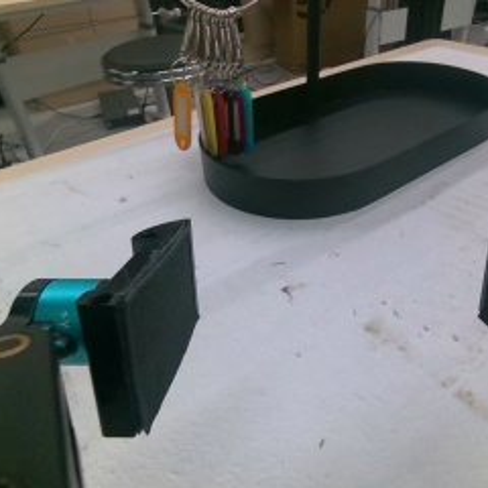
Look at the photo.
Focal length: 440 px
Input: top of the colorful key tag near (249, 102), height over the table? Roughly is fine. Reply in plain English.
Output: Measured up from the table, the highest point of the colorful key tag near (249, 102) is at 5 centimetres.
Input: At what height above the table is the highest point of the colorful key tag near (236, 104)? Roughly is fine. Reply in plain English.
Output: Measured up from the table, the highest point of the colorful key tag near (236, 104) is at 5 centimetres.
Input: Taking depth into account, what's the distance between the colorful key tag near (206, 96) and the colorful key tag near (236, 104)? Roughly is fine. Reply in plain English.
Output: The 3D distance between the colorful key tag near (206, 96) and the colorful key tag near (236, 104) comes to 2 centimetres.
